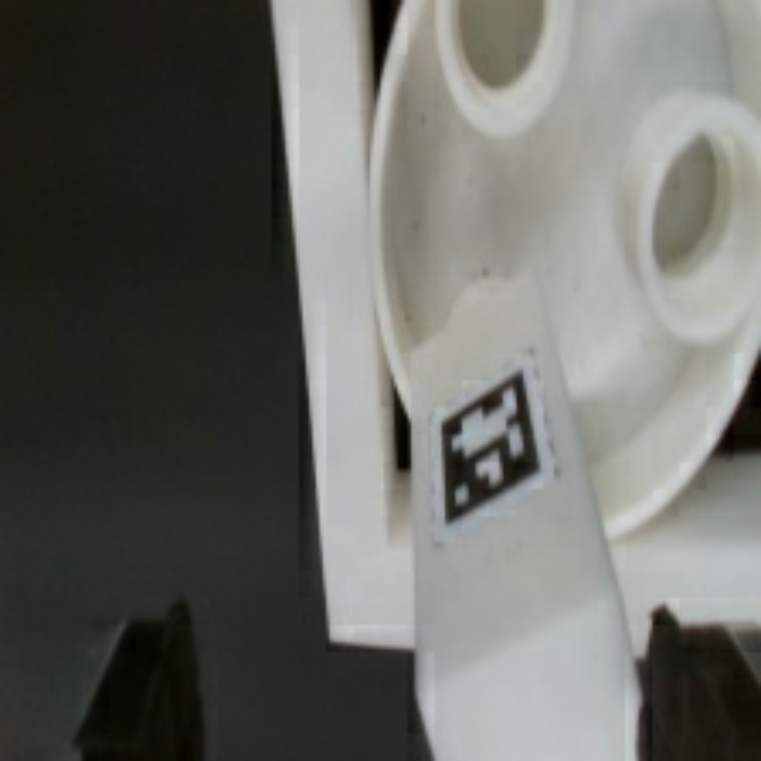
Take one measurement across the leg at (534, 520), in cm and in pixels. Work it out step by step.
Actual size ~ 3.6 cm
Edge pixels: (416, 528), (599, 516)
Apparent size = sqrt((599 - 416)**2 + (528 - 516)**2) = 183 px
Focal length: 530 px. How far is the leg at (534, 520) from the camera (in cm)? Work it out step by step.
Distance from the camera = focal length * actual size / apparent size = 530 * 3.6 / 183 = 10.4 cm
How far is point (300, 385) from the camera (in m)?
0.183
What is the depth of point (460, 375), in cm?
12.9
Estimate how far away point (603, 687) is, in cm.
8.8
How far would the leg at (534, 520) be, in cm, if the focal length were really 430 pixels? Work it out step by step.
Distance from the camera = focal length * actual size / apparent size = 430 * 3.6 / 183 = 8.5 cm
